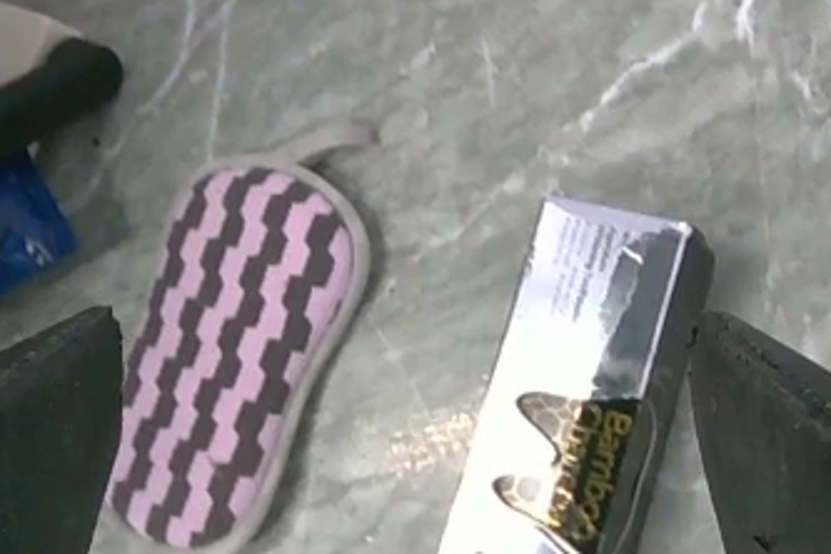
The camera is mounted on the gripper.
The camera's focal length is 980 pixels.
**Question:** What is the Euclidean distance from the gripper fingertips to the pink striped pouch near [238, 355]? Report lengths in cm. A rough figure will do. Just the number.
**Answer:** 23

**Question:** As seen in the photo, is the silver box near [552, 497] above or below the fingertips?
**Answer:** below

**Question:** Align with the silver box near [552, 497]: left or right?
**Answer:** right

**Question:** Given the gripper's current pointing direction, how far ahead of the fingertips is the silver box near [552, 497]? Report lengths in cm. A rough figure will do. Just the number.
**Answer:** 4

